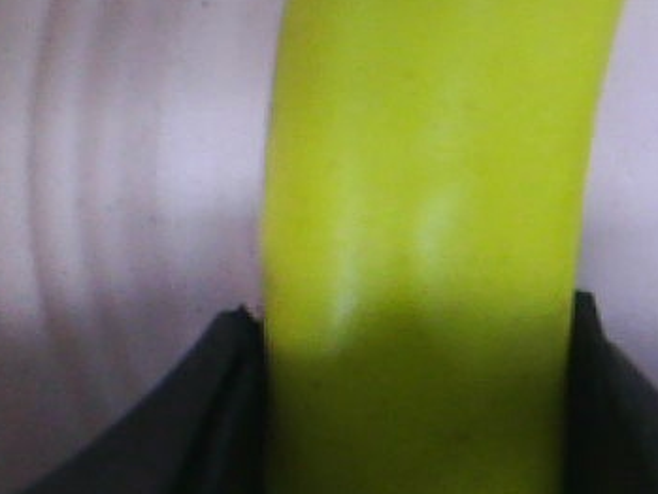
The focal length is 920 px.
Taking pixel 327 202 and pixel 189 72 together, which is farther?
pixel 189 72

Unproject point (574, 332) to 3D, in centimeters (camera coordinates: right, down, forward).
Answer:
(3.1, 1.1, 11.6)

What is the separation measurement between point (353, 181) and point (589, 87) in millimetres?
30

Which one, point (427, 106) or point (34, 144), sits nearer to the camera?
point (427, 106)

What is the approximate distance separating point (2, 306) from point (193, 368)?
2.9 centimetres

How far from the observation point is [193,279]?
13.1 cm

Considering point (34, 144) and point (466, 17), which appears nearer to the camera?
point (466, 17)

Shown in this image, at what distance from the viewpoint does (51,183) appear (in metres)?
0.123

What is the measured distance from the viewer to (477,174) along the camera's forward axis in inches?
3.87

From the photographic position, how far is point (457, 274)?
10.0cm

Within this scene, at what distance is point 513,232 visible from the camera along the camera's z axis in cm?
10.1

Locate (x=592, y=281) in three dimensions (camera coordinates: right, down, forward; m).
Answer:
(0.040, 0.005, 0.138)

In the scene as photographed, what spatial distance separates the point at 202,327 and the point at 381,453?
0.038m

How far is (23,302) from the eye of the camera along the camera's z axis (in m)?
0.122

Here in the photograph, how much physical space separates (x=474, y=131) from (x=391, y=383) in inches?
1.15

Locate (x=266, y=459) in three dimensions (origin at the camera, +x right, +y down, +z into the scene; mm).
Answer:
(-7, 25, 115)

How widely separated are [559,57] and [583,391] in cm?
4.0

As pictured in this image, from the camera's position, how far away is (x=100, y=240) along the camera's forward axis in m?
0.127

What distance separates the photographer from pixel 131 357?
0.424ft

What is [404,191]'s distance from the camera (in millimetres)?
99

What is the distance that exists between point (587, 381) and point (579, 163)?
26mm
